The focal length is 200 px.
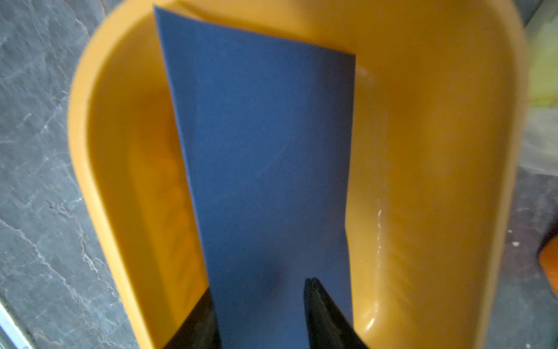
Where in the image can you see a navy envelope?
(260,135)

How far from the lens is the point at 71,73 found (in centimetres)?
11.3

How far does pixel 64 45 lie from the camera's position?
0.110 m

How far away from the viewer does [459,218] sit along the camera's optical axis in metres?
0.099

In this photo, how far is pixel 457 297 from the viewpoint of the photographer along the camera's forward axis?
4.15 inches

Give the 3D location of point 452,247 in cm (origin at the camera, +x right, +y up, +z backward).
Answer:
(9.8, -3.7, -10.5)

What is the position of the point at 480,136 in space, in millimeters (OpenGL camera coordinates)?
(92, 16, -85)

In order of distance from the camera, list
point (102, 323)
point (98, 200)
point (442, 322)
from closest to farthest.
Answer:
point (98, 200) → point (442, 322) → point (102, 323)

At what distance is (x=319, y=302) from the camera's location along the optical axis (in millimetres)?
73

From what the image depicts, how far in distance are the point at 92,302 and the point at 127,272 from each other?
11.7cm

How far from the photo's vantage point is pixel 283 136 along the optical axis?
0.087 metres

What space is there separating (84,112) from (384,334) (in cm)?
23.2

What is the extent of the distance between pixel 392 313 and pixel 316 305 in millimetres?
129

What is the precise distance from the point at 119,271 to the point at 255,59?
0.301ft

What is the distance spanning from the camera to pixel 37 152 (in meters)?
0.120

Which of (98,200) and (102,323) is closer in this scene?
(98,200)

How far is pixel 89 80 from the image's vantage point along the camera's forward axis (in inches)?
2.43

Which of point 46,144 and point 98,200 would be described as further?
point 46,144
